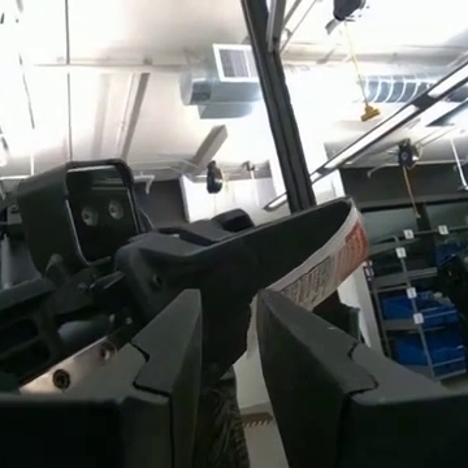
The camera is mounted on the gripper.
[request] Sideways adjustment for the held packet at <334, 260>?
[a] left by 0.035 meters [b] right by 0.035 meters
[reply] [b] right by 0.035 meters
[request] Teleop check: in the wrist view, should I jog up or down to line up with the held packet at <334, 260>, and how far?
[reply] Up by 0.002 meters
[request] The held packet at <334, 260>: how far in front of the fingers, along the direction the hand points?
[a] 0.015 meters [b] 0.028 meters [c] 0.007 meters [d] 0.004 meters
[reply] [b] 0.028 meters
